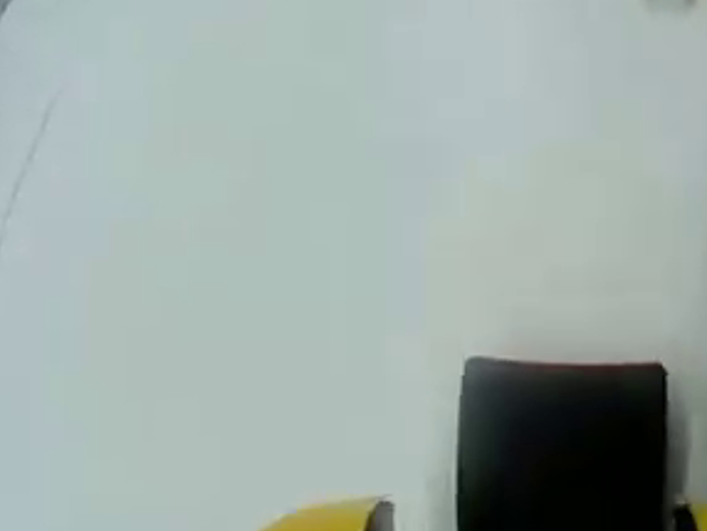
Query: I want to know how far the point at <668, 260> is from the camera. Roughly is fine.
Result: About 13 cm
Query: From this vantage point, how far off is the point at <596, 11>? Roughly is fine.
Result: About 17 cm
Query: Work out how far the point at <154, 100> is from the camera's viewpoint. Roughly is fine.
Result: About 26 cm
